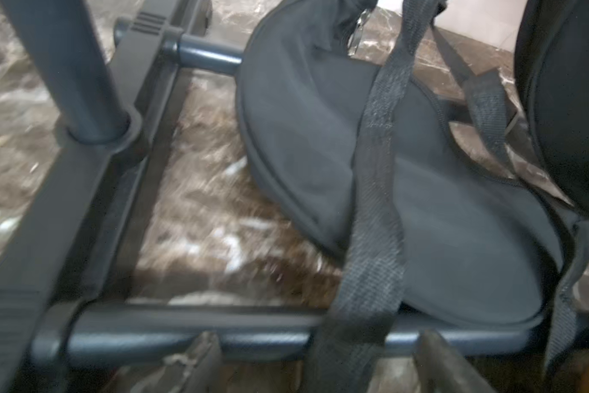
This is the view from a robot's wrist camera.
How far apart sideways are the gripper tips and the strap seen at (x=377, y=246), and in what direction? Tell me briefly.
Roughly 2.3 cm right for the strap seen at (x=377, y=246).

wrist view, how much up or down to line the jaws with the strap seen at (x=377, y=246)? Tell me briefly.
1.8 cm up.

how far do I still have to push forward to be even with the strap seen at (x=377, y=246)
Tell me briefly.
About 2.7 cm along the axis.

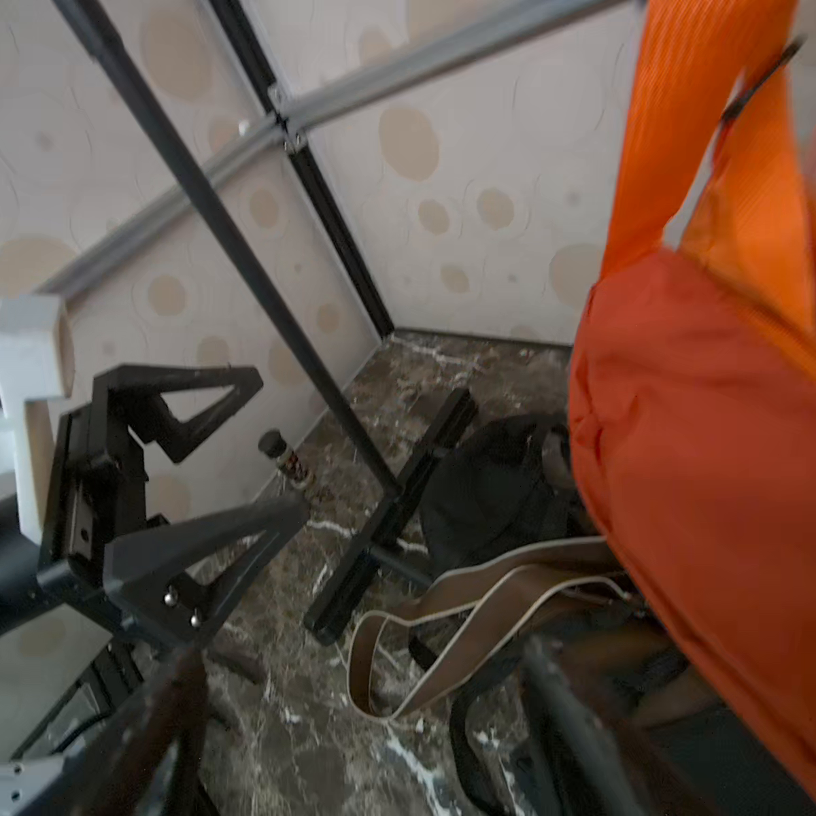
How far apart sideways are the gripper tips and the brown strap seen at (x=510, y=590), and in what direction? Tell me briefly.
Roughly 13.1 cm right for the brown strap seen at (x=510, y=590).

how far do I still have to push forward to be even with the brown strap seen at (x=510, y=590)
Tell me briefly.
About 24.1 cm along the axis.

